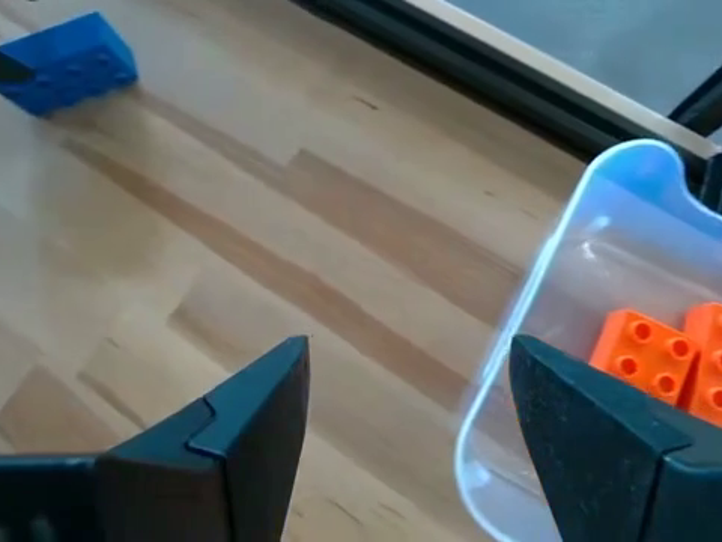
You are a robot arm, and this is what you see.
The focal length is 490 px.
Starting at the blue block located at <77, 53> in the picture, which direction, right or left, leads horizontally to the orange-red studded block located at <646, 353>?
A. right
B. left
A
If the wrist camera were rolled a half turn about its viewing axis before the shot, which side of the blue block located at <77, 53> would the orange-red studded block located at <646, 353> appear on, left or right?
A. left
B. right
A
